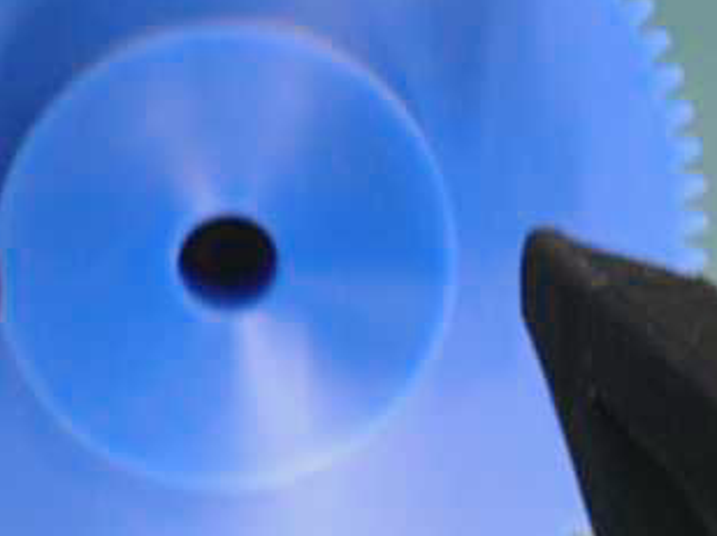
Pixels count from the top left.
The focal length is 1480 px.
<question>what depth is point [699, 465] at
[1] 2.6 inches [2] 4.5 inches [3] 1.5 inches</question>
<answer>[2] 4.5 inches</answer>
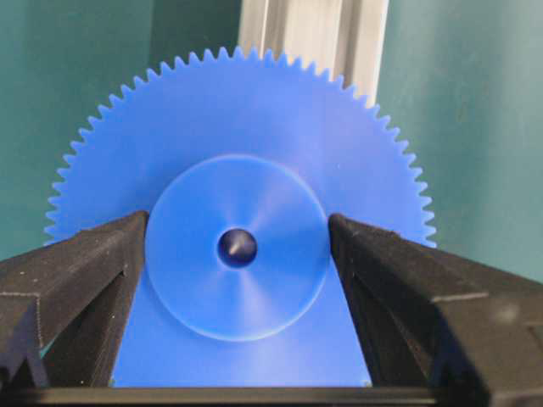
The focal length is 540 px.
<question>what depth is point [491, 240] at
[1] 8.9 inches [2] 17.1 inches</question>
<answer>[1] 8.9 inches</answer>
